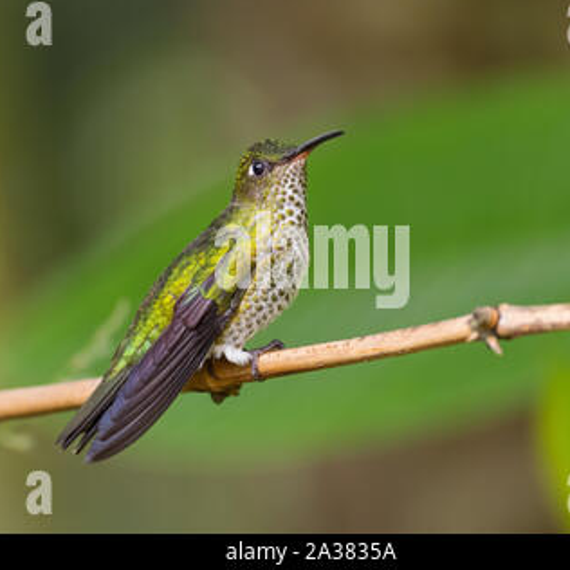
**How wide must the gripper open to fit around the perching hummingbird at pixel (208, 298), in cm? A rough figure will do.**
3 centimetres

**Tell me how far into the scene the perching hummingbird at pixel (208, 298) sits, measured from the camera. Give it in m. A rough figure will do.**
0.35 metres

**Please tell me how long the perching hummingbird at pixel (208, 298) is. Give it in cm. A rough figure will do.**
9 centimetres

